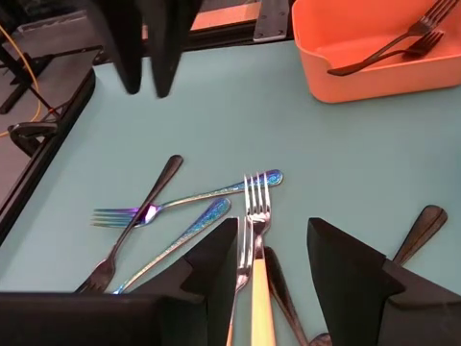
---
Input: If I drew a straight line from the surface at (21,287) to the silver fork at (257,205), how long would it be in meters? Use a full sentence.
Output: The vector from the surface at (21,287) to the silver fork at (257,205) has a length of 0.26m.
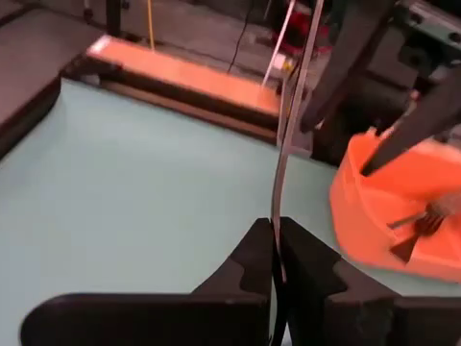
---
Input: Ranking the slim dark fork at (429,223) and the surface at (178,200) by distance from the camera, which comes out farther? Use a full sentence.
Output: Ranking the slim dark fork at (429,223) and the surface at (178,200) by depth, the farther comes out as the slim dark fork at (429,223).
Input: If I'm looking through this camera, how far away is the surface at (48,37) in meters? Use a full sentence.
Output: The camera sees the surface at (48,37) at a depth of 1.99m.
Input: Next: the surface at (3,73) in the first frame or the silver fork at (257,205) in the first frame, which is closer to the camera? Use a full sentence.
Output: Comparing the surface at (3,73) in the first frame with the silver fork at (257,205) in the first frame, the nearer to the camera is the silver fork at (257,205) in the first frame.
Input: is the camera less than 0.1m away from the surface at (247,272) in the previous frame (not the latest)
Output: No
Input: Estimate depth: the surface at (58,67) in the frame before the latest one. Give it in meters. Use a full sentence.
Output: The camera is separated from the surface at (58,67) in the frame before the latest one by 2.62m.
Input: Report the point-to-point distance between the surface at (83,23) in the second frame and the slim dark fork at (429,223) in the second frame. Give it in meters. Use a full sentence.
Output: The segment joining the surface at (83,23) in the second frame and the slim dark fork at (429,223) in the second frame has a length of 2.50m.
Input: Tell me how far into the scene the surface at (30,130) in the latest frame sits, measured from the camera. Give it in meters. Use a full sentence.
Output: Measured from the camera, the surface at (30,130) in the latest frame is 0.35m away.
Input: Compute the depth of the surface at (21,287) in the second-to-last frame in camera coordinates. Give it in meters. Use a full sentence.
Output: The distance from the camera to the surface at (21,287) in the second-to-last frame is 0.33m.
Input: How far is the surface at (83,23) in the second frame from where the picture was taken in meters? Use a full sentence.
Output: The surface at (83,23) in the second frame has a depth from the camera of 2.22m.
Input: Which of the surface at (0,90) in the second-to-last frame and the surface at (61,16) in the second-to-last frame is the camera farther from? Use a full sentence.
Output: Of the pair the surface at (0,90) in the second-to-last frame and the surface at (61,16) in the second-to-last frame, the one farther out is the surface at (61,16) in the second-to-last frame.
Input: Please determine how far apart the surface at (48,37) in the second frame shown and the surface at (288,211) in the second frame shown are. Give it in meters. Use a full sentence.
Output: The straight-line distance between the surface at (48,37) in the second frame shown and the surface at (288,211) in the second frame shown is 2.22m.
